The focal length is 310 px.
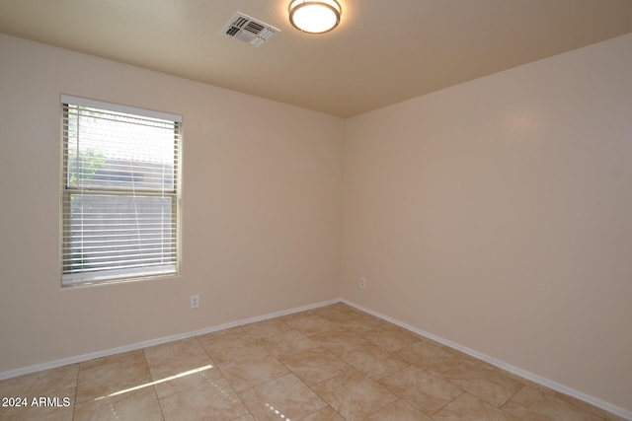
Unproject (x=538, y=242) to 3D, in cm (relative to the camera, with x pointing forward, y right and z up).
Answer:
(238, 170, -24)

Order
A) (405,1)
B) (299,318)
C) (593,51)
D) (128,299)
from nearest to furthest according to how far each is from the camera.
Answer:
(405,1)
(593,51)
(128,299)
(299,318)

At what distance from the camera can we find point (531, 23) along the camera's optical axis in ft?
6.15

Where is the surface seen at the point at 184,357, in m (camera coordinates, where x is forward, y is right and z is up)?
(2.60, -1.10, -1.23)

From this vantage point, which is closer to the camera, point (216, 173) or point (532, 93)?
point (532, 93)

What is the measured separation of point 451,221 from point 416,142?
0.90 m

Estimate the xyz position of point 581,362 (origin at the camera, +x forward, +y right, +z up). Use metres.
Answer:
(2.17, 1.85, -1.06)

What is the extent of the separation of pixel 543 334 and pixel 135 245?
341 centimetres

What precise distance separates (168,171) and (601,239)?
3451 mm

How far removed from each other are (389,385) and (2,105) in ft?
11.2

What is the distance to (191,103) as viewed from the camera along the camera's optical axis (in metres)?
2.92

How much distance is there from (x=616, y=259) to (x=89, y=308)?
12.7 ft

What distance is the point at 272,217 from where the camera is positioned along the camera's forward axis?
138 inches

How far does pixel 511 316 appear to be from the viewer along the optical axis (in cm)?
253

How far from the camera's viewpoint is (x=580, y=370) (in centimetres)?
218

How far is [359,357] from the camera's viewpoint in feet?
8.81

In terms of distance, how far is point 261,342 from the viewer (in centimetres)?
291

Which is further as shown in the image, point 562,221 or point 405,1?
point 562,221

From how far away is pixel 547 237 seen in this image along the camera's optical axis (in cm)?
233

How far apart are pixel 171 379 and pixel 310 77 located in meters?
2.67

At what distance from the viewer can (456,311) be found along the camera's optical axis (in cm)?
290

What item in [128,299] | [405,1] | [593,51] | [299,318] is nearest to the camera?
[405,1]

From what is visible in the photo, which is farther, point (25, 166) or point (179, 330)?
point (179, 330)
